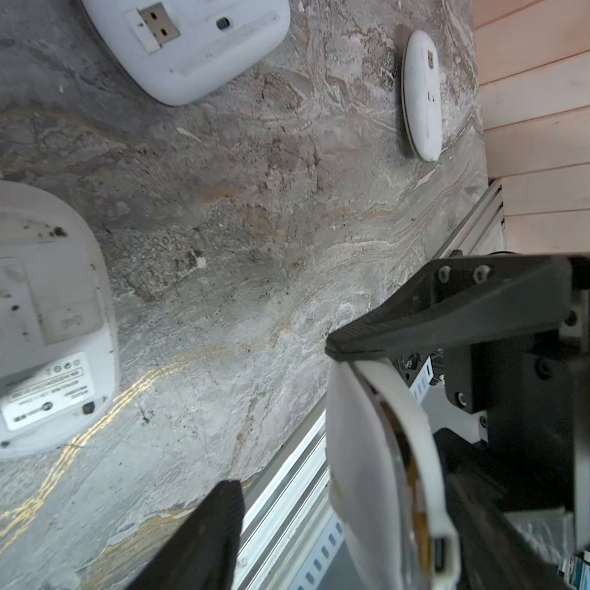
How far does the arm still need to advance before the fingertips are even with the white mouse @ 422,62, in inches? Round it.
about 12 inches
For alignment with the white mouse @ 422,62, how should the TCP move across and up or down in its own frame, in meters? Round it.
right by 0.07 meters, up by 0.14 meters
